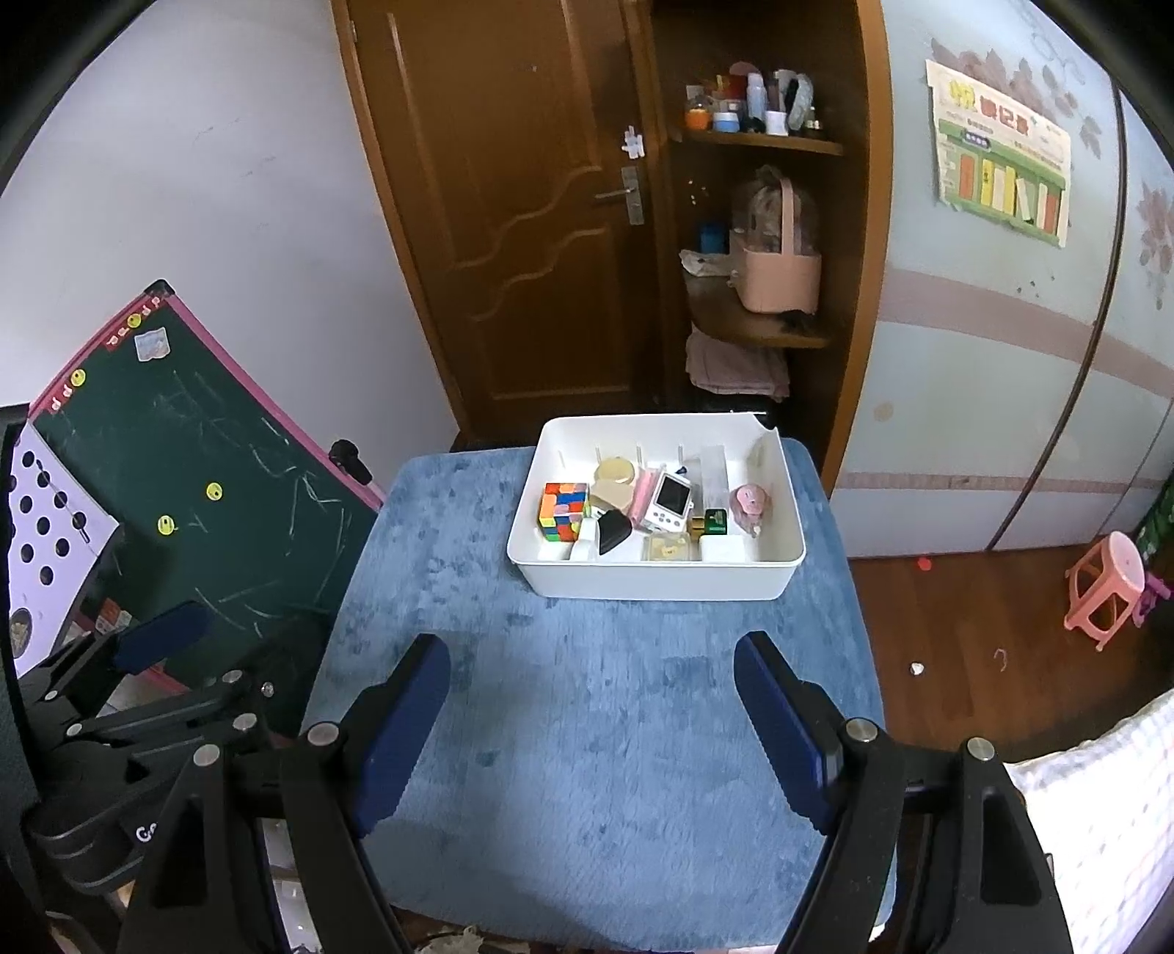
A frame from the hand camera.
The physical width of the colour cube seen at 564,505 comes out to 0.058 m.
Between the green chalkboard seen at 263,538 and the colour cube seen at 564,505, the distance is 0.485 m.
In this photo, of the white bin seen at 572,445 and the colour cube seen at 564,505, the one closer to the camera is the colour cube.
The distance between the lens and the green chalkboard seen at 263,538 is 0.569 m.
